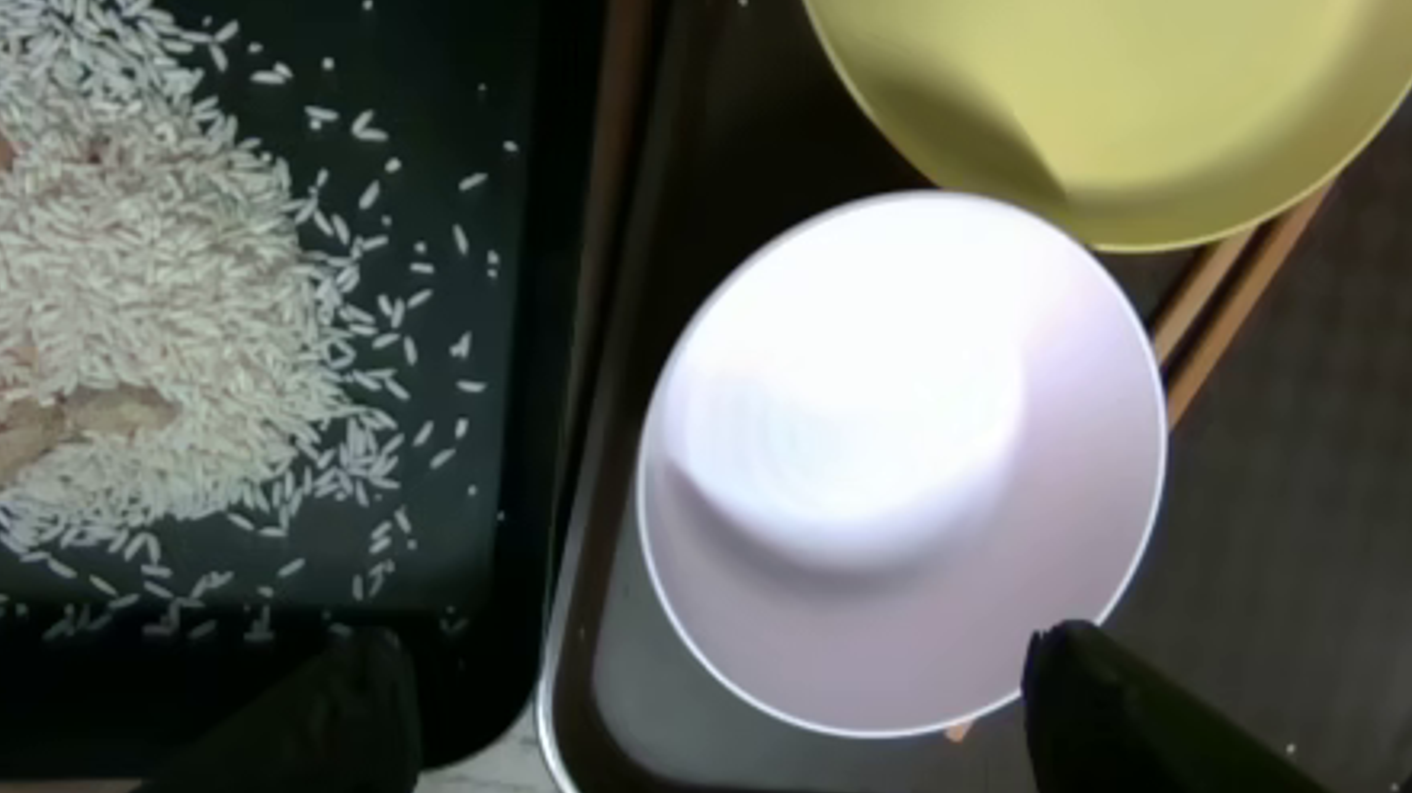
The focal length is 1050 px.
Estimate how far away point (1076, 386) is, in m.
0.247
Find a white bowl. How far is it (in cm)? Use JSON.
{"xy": [909, 431], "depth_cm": 26.7}
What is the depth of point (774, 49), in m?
0.248
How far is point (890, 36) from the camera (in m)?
0.251
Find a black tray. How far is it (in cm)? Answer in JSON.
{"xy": [1387, 447], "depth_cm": 30.6}
